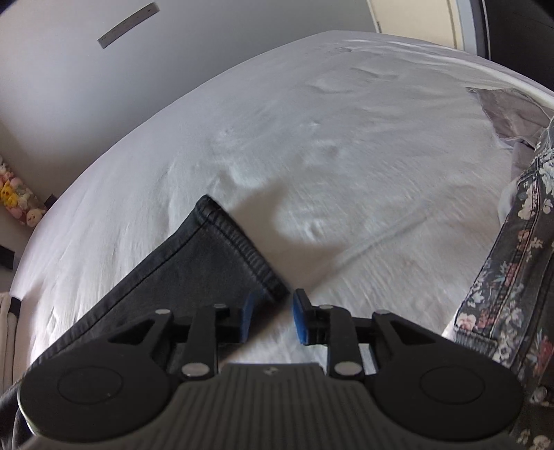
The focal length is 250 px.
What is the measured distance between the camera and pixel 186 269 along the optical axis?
27.7 cm

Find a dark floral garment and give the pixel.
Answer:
[512, 262]

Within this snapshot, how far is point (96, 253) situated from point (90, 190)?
38.0cm

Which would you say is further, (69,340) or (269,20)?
(269,20)

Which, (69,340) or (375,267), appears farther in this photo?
(69,340)

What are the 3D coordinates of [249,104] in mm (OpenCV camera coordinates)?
(-53, -287, 527)

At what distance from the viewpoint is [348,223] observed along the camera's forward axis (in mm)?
251

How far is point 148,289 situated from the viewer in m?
0.285

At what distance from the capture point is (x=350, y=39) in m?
0.662

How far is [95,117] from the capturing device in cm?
135.5

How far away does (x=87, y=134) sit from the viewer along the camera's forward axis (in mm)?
1401

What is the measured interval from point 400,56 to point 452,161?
16.63 inches

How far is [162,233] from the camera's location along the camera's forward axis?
14.11 inches

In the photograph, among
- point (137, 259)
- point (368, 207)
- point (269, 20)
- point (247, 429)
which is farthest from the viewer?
point (269, 20)

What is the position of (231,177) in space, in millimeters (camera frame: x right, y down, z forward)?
(-61, -82, 373)

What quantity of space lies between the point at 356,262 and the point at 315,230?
0.057 m

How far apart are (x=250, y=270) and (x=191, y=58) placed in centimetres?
169.0

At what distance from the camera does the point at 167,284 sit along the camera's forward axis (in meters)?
0.277
